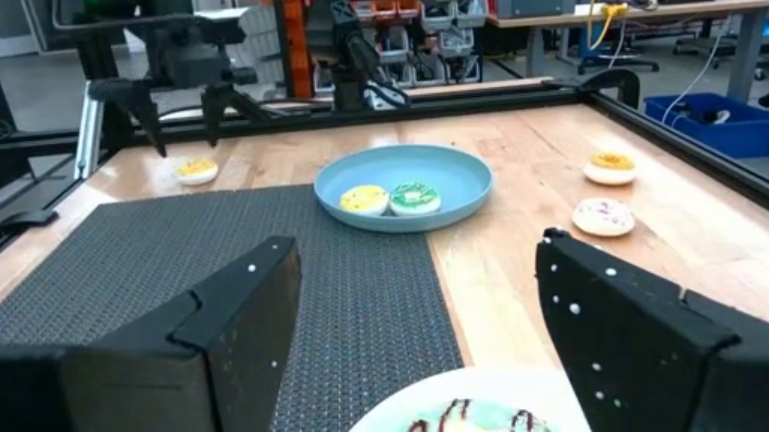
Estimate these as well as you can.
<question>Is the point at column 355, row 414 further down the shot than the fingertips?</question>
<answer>Yes.</answer>
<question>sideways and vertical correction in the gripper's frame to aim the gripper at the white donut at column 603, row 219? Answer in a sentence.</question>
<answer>The gripper should go 18.2 cm to the right and 13.0 cm down.</answer>
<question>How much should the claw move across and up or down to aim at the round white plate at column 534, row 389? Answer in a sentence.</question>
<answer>The sideways and vertical offset from the gripper's axis to the round white plate at column 534, row 389 is 7.2 cm to the right and 13.8 cm down.</answer>
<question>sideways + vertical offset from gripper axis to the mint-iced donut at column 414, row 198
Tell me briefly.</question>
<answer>Go 2.8 cm to the right and 13.9 cm down.</answer>
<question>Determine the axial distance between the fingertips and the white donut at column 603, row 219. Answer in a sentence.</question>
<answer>In the pointing direction, the distance still to close between the jaws and the white donut at column 603, row 219 is 27.0 cm.</answer>
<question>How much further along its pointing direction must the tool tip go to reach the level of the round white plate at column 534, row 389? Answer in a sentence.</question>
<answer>The approach depth from the fingertips to the round white plate at column 534, row 389 is about 9.7 cm.</answer>
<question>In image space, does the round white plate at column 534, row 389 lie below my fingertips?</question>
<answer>Yes.</answer>
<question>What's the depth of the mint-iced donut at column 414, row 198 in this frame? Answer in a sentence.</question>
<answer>The mint-iced donut at column 414, row 198 has a depth from the camera of 47.1 cm.</answer>
